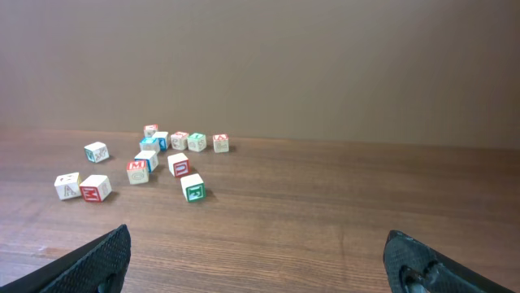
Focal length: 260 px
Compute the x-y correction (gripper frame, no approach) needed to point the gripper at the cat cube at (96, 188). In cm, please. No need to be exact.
The in-plane displacement from the gripper axis to the cat cube at (96, 188) amounts to 25 centimetres to the left and 16 centimetres down.

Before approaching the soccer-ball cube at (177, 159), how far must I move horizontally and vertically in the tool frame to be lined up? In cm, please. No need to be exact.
It's 15 centimetres to the left and 15 centimetres down in the gripper's frame.

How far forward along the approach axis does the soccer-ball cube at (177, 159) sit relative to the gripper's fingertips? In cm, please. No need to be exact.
35 centimetres along the approach axis.

